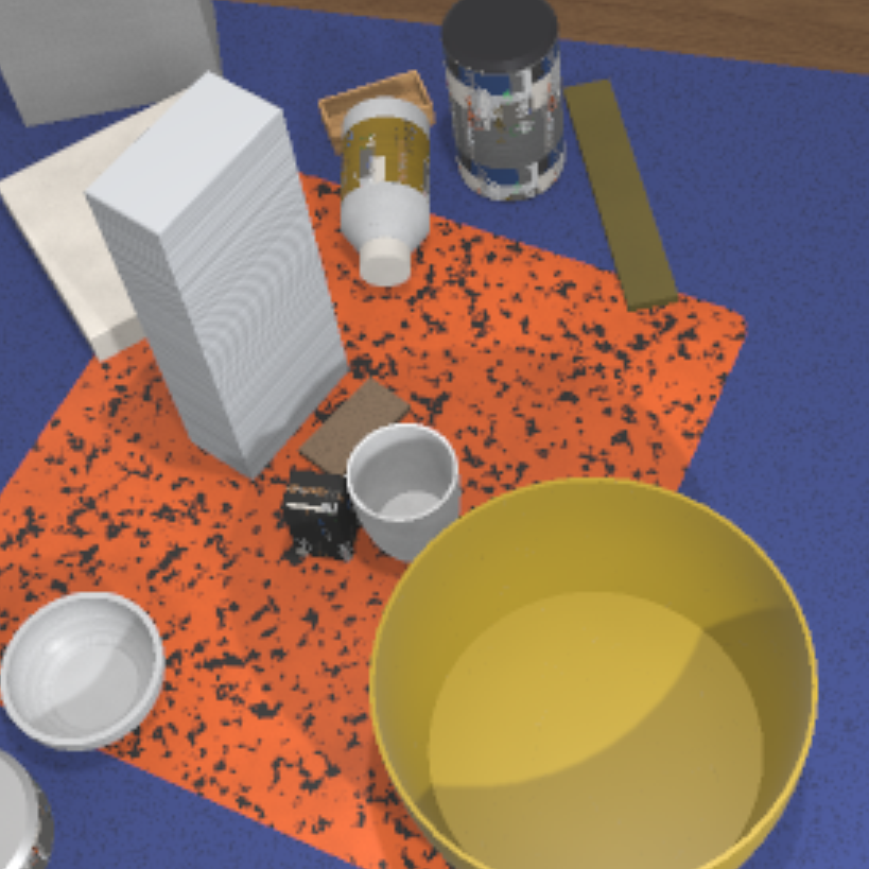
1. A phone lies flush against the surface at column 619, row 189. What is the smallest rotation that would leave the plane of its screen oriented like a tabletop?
0 degrees.
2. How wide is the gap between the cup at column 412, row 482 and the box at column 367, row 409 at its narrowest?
1.0 inches.
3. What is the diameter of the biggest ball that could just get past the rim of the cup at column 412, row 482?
2.1 inches.
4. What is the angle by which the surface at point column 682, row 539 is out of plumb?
6 degrees.
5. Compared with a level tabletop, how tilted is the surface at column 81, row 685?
0 degrees.
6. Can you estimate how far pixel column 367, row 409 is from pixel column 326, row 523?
3.8 inches.
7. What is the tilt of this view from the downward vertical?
31 degrees.
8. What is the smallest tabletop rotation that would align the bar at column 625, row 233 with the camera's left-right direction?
80 degrees.
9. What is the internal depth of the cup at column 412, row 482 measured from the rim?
2.3 inches.
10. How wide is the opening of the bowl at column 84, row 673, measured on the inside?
3.0 inches.
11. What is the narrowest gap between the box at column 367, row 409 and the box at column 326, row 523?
0.9 inches.
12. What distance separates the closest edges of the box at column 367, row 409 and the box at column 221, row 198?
0.4 inches.
